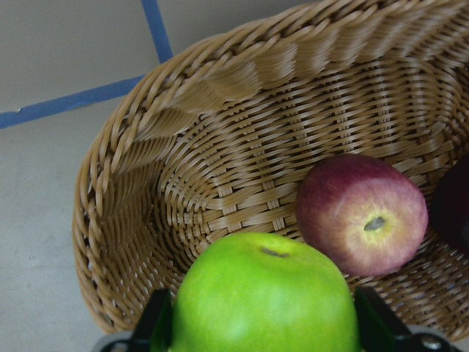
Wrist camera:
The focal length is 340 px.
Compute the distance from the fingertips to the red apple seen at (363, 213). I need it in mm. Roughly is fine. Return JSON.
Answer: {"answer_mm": 76}
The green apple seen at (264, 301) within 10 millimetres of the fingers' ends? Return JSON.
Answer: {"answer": false}
